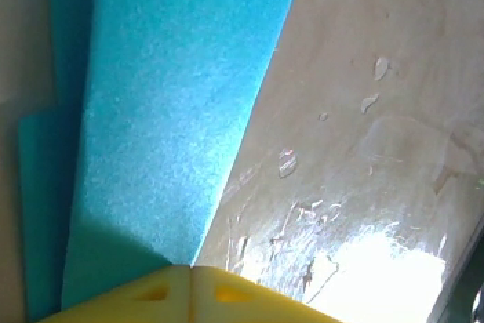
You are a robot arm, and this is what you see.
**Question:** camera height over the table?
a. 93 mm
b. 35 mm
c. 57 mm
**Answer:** c. 57 mm

